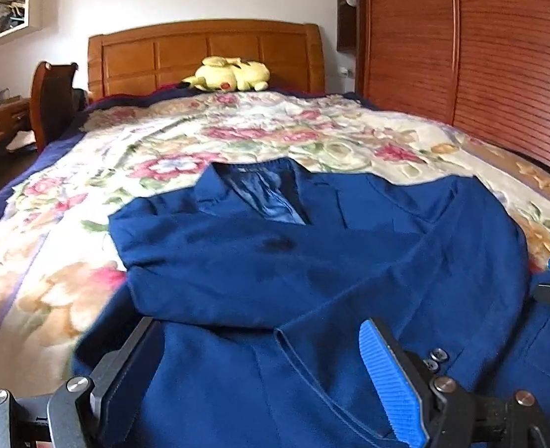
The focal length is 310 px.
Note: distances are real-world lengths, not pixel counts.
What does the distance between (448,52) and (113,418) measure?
139.7cm

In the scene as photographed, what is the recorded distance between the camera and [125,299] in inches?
8.49

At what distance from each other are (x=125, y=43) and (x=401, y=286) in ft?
6.06

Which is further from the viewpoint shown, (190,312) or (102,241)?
(102,241)

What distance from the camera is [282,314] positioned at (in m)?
0.23

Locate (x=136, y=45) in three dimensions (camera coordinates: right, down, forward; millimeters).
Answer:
(-769, -1036, 1411)

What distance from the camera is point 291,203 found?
1.409 feet

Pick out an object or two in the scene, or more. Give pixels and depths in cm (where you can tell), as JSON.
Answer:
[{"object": "yellow plush toy", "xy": [231, 74], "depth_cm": 145.5}, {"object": "sleeve buttons", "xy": [435, 356], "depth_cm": 18.6}, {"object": "wooden headboard", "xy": [202, 52], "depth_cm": 153.9}, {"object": "dark blue suit jacket", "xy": [294, 299], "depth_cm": 23.7}, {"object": "floral bedspread", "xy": [169, 149], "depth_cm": 73.0}, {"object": "slatted wardrobe", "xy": [492, 50]}]

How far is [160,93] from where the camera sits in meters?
1.36

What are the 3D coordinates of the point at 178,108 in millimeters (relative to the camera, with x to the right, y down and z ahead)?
(-431, -529, 1281)

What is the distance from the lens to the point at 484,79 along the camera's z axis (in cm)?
83.3

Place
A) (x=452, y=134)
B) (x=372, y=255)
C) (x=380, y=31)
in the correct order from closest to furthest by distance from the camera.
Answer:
1. (x=372, y=255)
2. (x=452, y=134)
3. (x=380, y=31)

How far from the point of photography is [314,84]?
180.1 cm

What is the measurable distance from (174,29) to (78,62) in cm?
61.5

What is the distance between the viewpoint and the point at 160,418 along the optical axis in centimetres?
15.2

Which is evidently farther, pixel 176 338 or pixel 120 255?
pixel 120 255

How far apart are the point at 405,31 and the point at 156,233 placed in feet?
4.85

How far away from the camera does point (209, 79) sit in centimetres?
142.4
